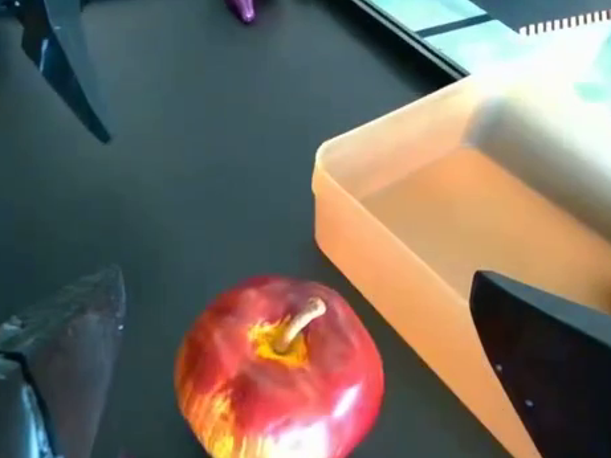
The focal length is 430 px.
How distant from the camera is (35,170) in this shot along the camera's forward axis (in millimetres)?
277

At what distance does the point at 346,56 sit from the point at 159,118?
0.197 m

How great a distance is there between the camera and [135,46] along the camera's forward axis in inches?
15.23

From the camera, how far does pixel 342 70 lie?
40.2 cm

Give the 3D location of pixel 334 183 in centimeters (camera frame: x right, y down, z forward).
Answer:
(1.4, -2.4, 22.4)

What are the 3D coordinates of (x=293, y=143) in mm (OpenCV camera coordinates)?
(-10, -64, 324)

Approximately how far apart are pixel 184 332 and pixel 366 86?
0.275 meters

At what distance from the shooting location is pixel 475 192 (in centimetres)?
31.6

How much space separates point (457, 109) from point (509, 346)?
0.822 ft

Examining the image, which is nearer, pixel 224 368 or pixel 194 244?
pixel 224 368

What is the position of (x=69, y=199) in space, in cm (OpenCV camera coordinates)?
(-15.1, -1.9, 26.4)

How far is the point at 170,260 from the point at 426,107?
7.24 inches

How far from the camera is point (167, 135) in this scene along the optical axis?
31.5 cm

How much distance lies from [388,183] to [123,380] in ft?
0.683

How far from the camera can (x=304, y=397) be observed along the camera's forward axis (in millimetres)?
134

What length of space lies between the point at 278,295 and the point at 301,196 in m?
0.142

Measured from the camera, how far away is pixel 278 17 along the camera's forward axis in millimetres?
453

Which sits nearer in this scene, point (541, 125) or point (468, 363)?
point (468, 363)

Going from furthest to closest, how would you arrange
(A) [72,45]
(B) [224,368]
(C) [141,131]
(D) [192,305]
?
(C) [141,131] → (D) [192,305] → (A) [72,45] → (B) [224,368]

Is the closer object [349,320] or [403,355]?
[349,320]

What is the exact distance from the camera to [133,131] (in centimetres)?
31.3

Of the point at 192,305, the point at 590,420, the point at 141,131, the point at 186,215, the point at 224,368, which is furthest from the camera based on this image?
the point at 141,131

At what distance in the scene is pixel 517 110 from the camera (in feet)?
1.079
